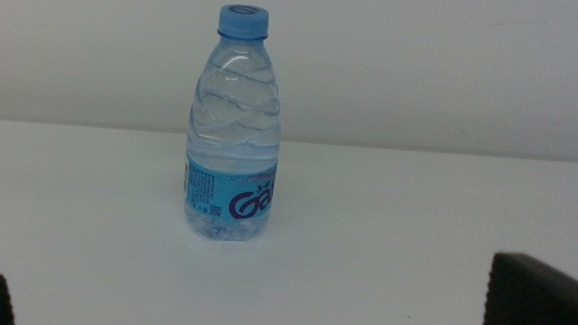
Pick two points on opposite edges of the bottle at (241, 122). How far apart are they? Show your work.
Real size ≈ 6.0 cm
Edge pixels: (189, 120), (278, 124)
Size in pixels = sqrt((278 - 189)^2 + (124 - 120)^2) = 89 px
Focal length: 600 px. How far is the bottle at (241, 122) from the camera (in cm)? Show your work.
Distance from the camera = focal length * real size / size in pixels = 600 * 6.0 / 89 = 40.4 cm
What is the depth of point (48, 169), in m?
0.521
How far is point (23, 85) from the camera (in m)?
0.629
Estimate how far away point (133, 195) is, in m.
0.499
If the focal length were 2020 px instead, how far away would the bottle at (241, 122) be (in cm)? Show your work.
Distance from the camera = focal length * real size / size in pixels = 2020 * 6.0 / 89 = 136.2 cm
